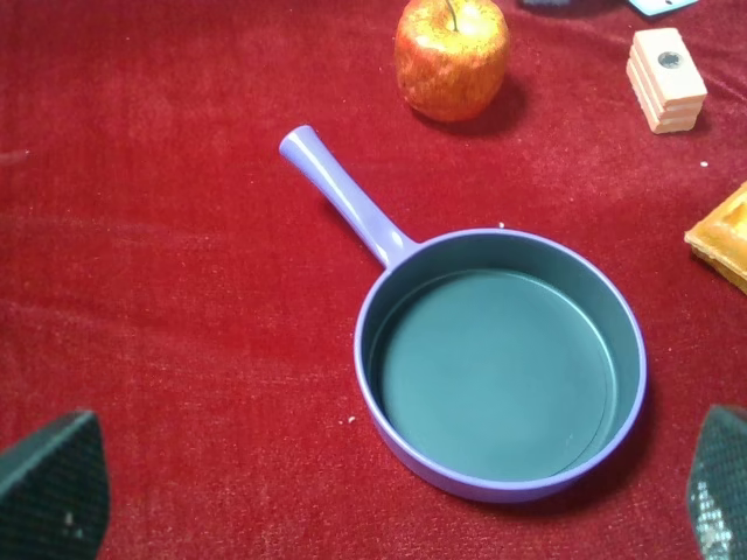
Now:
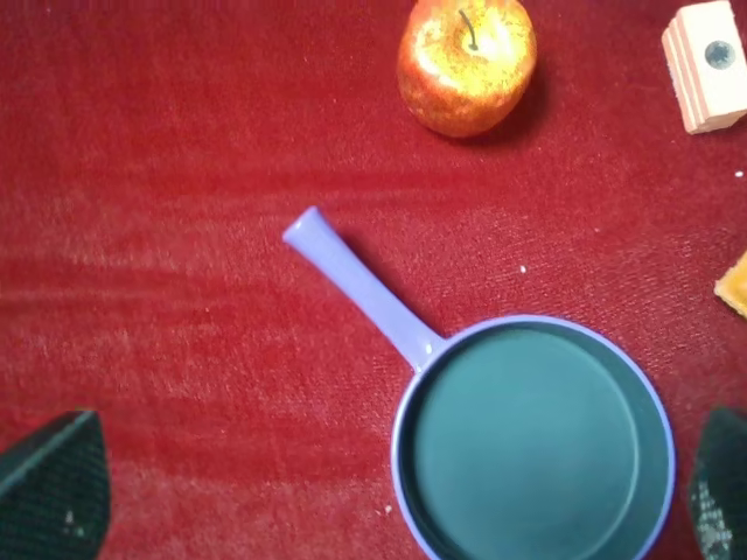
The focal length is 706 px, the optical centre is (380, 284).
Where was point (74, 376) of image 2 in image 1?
[74, 282]
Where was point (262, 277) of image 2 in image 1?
[260, 217]
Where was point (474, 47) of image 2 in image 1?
[455, 30]
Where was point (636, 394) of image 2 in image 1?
[608, 316]
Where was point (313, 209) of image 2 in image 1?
[308, 124]
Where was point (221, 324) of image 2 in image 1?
[214, 250]
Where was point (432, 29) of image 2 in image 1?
[421, 12]
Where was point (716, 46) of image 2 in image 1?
[667, 54]
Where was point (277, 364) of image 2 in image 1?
[261, 286]
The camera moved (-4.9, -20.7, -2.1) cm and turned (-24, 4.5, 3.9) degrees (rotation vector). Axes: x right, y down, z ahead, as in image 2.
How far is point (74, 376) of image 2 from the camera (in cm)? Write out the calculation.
Match in image 1: (74, 282)
Lens distortion: small
With the camera's turn undone = (74, 282) rotated by (24, -4.5, -3.9) degrees = (-37, -12)
Disparity in y = -12 - 376 = -388 px
Pixels from centre = -12 - 284 = -296 px
Depth = (focal length · move down - pixels from centre · move ahead) / disparity = (706 · (-20.7) - (-296) · (-2.1)) / (-388) = (-14614.2 - 621.6) / (-388) = -15235.8 / (-388) = 39.3 cm
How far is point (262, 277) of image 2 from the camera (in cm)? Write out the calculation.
Match in image 1: (260, 217)
Lens distortion: small
With the camera's turn undone = (260, 217) rotated by (24, -4.5, -3.9) degrees = (164, -106)
Disparity in y = -106 - 277 = -383 px
Pixels from centre = -106 - 284 = -390 px
Depth = (focal length · move down - pixels from centre · move ahead) / disparity = (706 · (-20.7) - (-390) · (-2.1)) / (-383) = (-14614.2 - 819) / (-383) = -15433.2 / (-383) = 40.3 cm
